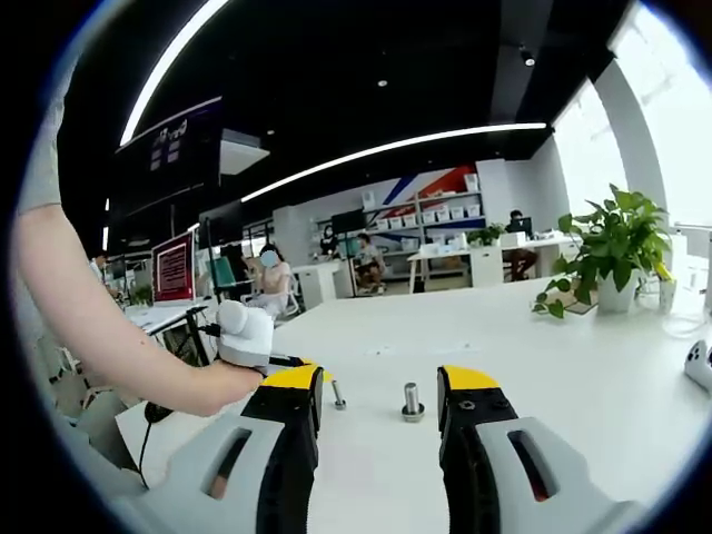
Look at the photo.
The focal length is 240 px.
- Compute the depth of pixel (472, 168) in camera coordinates.
A. 4.97 meters B. 3.23 meters
- A
- Is pixel (403, 178) farther from the camera than pixel (532, 239), or is it the other way around?
A. pixel (403, 178) B. pixel (532, 239)
- A
- What's the distance from my viewpoint to pixel (316, 399)?
A. 0.09 meters B. 0.35 meters C. 0.05 meters D. 0.18 meters
- A
- Next: pixel (436, 213) or pixel (481, 359), which is closer to the camera?
A. pixel (436, 213) B. pixel (481, 359)
- B
- I need the actual distance from pixel (532, 239) to pixel (481, 359), not the on-screen one.
A. 2.66 meters B. 1.89 meters C. 3.75 meters D. 1.34 meters
- C
